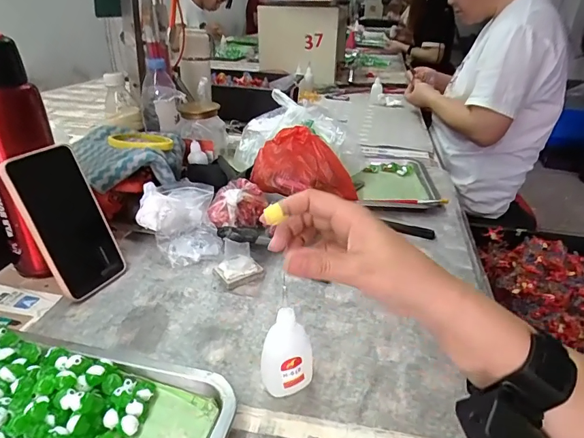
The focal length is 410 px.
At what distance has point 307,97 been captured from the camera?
133.5 cm

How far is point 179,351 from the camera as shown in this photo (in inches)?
15.40

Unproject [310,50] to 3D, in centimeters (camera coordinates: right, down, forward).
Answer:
(6.3, -59.1, 143.4)

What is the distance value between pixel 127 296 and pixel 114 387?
0.471ft

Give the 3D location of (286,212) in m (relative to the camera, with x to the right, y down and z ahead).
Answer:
(-0.004, -0.005, 0.301)

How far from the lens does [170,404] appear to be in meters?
0.337

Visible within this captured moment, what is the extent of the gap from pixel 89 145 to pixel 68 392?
0.428 metres

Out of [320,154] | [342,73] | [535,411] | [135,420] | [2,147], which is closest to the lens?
[535,411]

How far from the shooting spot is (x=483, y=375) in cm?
29.1

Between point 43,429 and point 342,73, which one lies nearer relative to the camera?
point 43,429

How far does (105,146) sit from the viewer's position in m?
0.613

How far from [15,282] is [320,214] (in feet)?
1.294

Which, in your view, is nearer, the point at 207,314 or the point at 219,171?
the point at 207,314

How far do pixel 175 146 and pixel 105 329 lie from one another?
0.338 meters

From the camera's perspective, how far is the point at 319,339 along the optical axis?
16.14 inches

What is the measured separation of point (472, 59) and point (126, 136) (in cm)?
83.1

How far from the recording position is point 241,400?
13.65 inches

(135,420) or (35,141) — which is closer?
(135,420)

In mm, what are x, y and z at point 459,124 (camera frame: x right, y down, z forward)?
(410, -233, 1005)

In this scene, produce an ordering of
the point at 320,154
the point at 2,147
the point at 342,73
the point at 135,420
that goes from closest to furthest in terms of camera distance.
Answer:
the point at 135,420 → the point at 2,147 → the point at 320,154 → the point at 342,73

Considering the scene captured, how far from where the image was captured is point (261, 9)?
1381 millimetres

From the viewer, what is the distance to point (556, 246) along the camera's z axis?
34.02 inches

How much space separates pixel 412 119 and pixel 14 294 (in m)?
0.974
